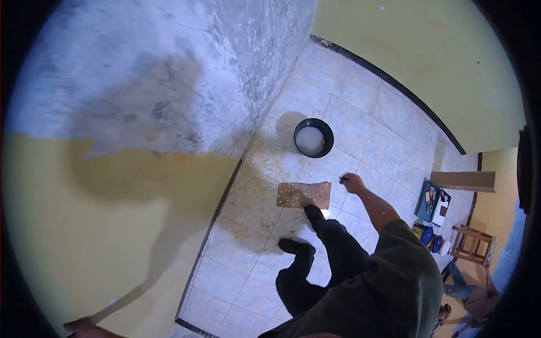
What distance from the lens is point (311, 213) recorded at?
1135mm

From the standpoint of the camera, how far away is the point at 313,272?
1131 mm

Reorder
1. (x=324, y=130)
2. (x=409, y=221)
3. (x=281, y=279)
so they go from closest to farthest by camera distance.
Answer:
(x=281, y=279) → (x=324, y=130) → (x=409, y=221)

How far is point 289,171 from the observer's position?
1163 mm

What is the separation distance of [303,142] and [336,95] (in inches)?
19.89

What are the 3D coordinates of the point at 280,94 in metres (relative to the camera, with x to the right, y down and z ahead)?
(0.099, -0.545, 1.176)

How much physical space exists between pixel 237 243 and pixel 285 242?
345 millimetres

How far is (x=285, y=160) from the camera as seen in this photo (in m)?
1.17

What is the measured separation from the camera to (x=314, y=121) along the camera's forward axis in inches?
37.60

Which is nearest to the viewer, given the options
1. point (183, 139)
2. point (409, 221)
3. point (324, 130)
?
point (183, 139)

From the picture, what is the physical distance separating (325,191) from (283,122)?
562 millimetres

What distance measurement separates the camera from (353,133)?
3.777 feet

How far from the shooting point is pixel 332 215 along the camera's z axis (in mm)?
1136

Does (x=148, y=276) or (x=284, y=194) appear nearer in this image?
(x=148, y=276)

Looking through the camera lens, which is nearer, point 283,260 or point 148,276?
point 148,276

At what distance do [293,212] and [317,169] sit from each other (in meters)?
0.34

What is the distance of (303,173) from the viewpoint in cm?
117.1

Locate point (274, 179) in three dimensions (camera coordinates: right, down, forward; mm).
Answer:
(48, 64, 1171)

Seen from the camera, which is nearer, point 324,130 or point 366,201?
point 366,201

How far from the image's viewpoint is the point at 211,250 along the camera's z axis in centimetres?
117.9

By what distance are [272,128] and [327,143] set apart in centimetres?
39.4

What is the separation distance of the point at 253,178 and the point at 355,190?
0.73 meters

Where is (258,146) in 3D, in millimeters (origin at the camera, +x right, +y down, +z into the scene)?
(-56, -159, 1182)
